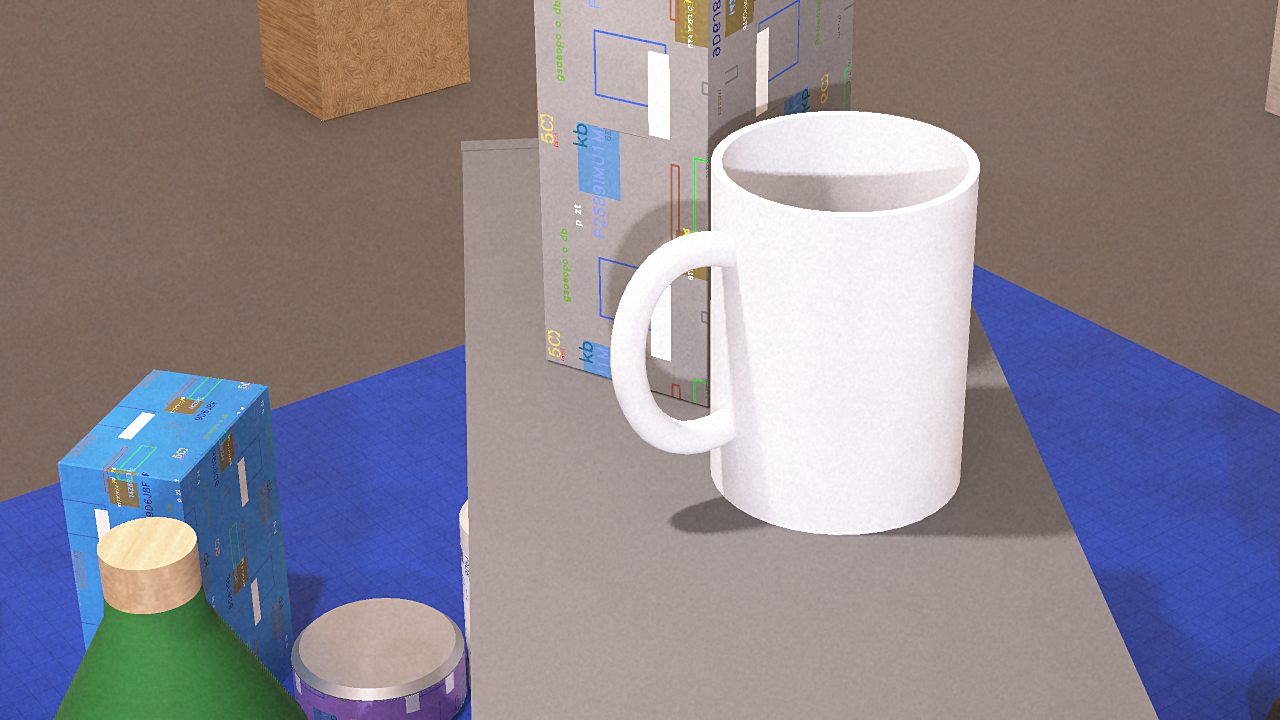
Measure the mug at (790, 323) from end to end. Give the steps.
Actual span ≈ 12.4 cm
Edges: (778, 525), (804, 113)
Span in pixels = √((804 - 778)² + (525 - 113)²) = 413 px
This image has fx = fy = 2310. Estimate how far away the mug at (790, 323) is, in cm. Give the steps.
Distance from the camera = focal length · actual span / span in pixels = 2310 · 12.4 / 413 = 69.4 cm
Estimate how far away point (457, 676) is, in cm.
112.7
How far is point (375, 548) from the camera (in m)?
1.274
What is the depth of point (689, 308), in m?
0.731
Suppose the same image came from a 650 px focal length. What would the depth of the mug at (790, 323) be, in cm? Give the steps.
Distance from the camera = focal length · actual span / span in pixels = 650 · 12.4 / 413 = 19.5 cm
